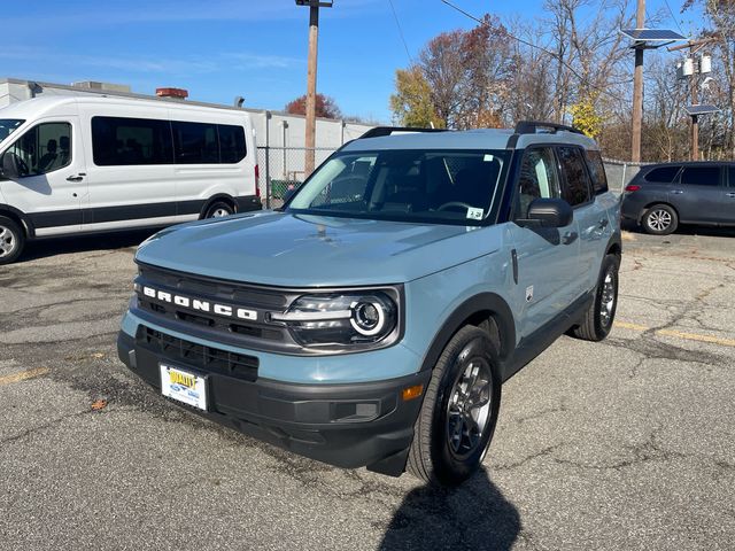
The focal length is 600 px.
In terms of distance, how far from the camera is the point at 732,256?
11281 millimetres

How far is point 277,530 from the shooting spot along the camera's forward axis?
2.71 metres

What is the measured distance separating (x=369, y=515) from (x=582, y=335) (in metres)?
3.44

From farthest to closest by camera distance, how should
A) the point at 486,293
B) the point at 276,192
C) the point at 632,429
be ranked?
the point at 276,192 > the point at 632,429 > the point at 486,293

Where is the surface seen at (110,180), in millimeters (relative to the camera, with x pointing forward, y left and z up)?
(9773, 4200, 1550)

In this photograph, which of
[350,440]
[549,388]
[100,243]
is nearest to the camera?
[350,440]

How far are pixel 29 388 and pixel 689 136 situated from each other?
33106 millimetres

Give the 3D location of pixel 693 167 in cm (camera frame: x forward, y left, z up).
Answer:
(1353, -738, 246)

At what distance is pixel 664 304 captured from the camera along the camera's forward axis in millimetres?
7363

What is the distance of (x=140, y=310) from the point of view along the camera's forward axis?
3242mm

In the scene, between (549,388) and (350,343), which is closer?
(350,343)

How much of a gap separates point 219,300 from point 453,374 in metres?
1.17

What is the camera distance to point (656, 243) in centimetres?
1277

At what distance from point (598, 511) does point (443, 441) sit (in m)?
0.83

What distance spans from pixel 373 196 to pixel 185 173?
762 centimetres

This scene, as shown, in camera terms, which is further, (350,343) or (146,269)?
(146,269)

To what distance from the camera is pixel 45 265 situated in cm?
899

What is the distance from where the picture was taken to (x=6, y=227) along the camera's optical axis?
29.0 feet

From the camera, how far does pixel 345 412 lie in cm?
252

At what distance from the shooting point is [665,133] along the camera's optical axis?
101 ft

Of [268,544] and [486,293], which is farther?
[486,293]

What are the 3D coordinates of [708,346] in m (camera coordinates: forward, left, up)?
(5.67, -3.23, -0.67)

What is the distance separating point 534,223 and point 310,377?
177cm
